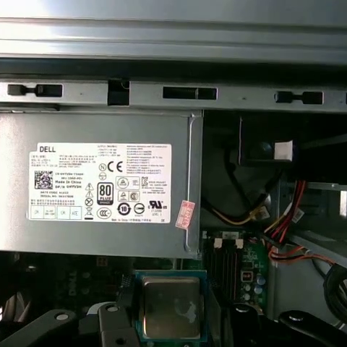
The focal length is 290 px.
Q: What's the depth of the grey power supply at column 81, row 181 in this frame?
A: Its depth is about 15cm.
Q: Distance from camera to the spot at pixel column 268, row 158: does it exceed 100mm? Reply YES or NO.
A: YES
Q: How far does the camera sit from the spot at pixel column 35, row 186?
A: Close to 15cm.
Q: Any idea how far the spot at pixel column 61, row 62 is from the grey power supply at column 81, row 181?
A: About 6cm.
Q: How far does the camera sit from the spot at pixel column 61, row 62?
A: Somewhere near 14cm.
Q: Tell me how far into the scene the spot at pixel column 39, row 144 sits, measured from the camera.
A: Close to 15cm.
